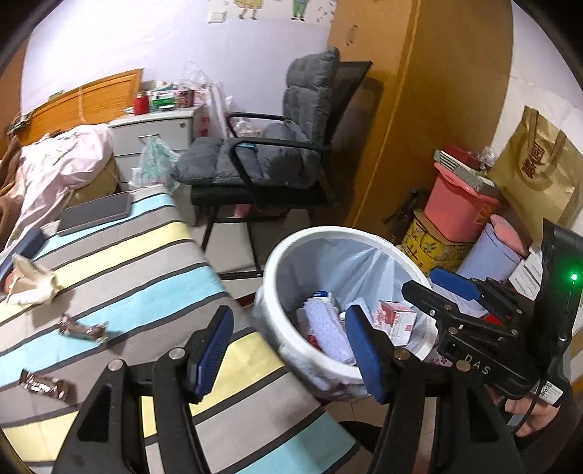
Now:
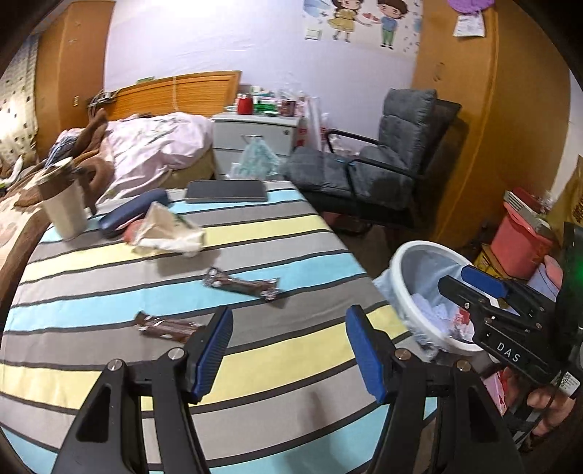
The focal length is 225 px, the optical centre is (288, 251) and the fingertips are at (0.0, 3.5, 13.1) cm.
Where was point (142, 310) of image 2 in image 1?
[24, 367]
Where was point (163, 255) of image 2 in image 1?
[33, 306]
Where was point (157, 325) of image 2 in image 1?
[32, 382]
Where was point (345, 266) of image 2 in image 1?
[195, 288]
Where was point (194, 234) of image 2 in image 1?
[46, 281]
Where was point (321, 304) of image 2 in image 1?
[160, 345]
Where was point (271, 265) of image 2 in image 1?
[113, 302]
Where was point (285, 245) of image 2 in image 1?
[132, 272]
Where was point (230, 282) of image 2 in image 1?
[74, 330]
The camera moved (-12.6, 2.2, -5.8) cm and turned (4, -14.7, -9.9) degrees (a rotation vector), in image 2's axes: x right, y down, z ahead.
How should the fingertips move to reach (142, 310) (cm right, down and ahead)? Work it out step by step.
In image 1: (24, 367)
Lens distortion: too large to triangulate
Estimated depth: about 20.7 cm
Right of the camera: about -16.3 cm
Down from the camera: about 6.7 cm
From the fingertips = (right, down, depth) - fingertips = (-16.3, 6.7, 20.7) - (0.0, 3.5, 13.1) = (-16.3, 3.2, 7.6) cm
Between the fingers? no
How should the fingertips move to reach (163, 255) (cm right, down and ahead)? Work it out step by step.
In image 1: (33, 306)
Lens distortion: too large to triangulate
Estimated depth: about 27.6 cm
Right of the camera: about -17.3 cm
Down from the camera: about 0.7 cm
From the fingertips = (right, down, depth) - fingertips = (-17.3, 0.7, 27.6) - (0.0, 3.5, 13.1) = (-17.3, -2.8, 14.5) cm
Between the fingers? no
